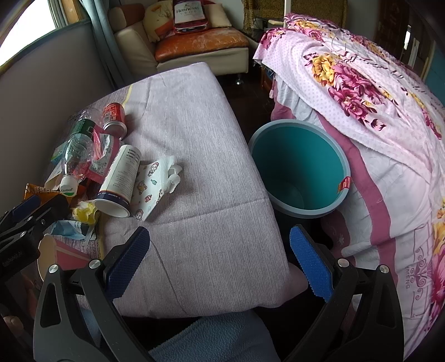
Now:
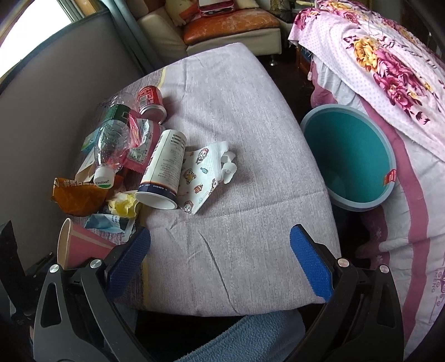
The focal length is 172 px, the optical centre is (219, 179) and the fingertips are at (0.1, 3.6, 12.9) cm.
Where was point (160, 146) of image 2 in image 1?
[117, 160]
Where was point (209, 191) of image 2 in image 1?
[156, 200]
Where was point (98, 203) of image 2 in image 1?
[63, 210]
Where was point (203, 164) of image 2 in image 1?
[153, 176]
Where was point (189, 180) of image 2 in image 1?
[141, 191]
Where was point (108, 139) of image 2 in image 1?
[74, 151]
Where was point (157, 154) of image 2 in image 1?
[113, 167]
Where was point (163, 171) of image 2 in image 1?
[118, 181]
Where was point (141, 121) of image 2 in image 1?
[103, 136]
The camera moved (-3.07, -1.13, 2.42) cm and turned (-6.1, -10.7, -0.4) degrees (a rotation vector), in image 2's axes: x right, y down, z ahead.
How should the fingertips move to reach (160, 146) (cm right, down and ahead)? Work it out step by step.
In image 1: (117, 160)
Lens distortion: too large to triangulate
Depth ≈ 22.7 cm
Right of the camera ≈ -8.3 cm
Down from the camera ≈ -4.6 cm
Offset = (right, down, depth) - fingertips = (-8.3, -4.6, 22.7) - (0.1, 3.6, 12.9) = (-8.4, -8.2, 9.8) cm
If I closed now, would that point be between the fingertips? no
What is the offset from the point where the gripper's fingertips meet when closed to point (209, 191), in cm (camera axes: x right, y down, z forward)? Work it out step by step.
In image 1: (156, 200)
Lens distortion: too large to triangulate
Depth ≈ 21.3 cm
Right of the camera = (x - centre x) · depth / focal length = (209 - 219) · 21.3 / 172 = -1.2 cm
Down from the camera = (y - centre y) · depth / focal length = (191 - 179) · 21.3 / 172 = 1.5 cm
Offset = (right, down, depth) - fingertips = (-1.2, 1.5, 21.3) - (0.1, 3.6, 12.9) = (-1.3, -2.1, 8.4) cm
If I closed now, would that point be between the fingertips? no
